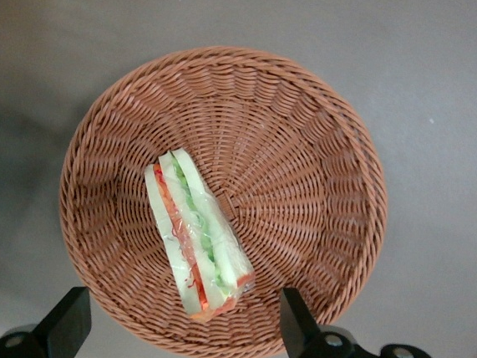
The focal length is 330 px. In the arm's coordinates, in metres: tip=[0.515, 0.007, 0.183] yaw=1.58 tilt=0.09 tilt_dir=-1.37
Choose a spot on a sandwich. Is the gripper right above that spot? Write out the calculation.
Sandwich: at (195, 234)
Spot straight below the gripper: (205, 236)
Error right in the picture: about -0.007 m
Error up in the picture: about 0.000 m
Picture right, in the arm's axes = (cos(yaw), sin(yaw)) = (cos(1.58), sin(1.58)) = (-0.009, 1.000)
Picture up, in the arm's axes = (-sin(yaw), cos(yaw)) = (-1.000, -0.009)
Move = error right * picture right + error up * picture up = -0.007 * (-0.009, 1.000) + 0.000 * (-1.000, -0.009) = (0.000, -0.007) m
New position = tip + move = (0.515, 0.007) + (0.000, -0.007) = (0.515, 0.000) m
Distance to move = sqrt(0.000^2 + (-0.007)^2) = 0.007 m
Lined up (within 0.02 m)? 0.007 < 0.02, so yes
